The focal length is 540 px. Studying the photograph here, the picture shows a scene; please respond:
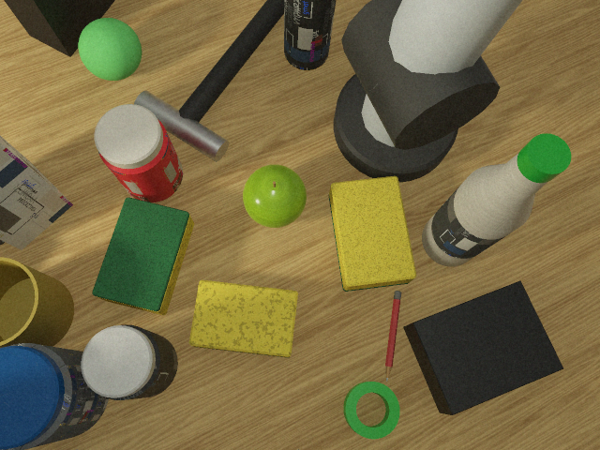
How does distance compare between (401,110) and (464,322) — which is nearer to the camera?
(401,110)

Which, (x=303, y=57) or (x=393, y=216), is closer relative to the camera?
(x=393, y=216)

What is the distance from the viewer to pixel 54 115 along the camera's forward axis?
617 mm

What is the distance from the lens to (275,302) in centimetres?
54.1

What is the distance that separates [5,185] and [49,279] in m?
0.100

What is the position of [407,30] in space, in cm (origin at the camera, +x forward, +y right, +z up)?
(43.2, 8.5, 15.5)

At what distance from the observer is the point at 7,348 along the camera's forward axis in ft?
1.394

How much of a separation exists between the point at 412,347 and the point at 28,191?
15.83 inches

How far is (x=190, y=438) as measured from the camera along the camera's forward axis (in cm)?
52.7

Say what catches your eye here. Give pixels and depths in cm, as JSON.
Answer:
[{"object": "jar", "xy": [128, 363], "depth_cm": 44.1}, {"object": "sponge", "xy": [144, 256], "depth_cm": 53.6}, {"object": "bottle", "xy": [493, 202], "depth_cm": 42.7}]

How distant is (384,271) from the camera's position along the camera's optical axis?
21.40 inches

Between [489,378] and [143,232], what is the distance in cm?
36.1

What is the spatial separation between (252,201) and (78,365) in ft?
0.711

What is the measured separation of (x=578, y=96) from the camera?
2.115 ft

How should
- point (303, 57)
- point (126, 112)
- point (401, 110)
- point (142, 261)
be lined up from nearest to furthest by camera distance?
point (401, 110), point (126, 112), point (142, 261), point (303, 57)

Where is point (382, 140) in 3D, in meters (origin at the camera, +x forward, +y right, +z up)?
(0.577, 0.087, 0.090)

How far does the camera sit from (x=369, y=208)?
0.562 meters

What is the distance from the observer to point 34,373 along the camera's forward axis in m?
0.420
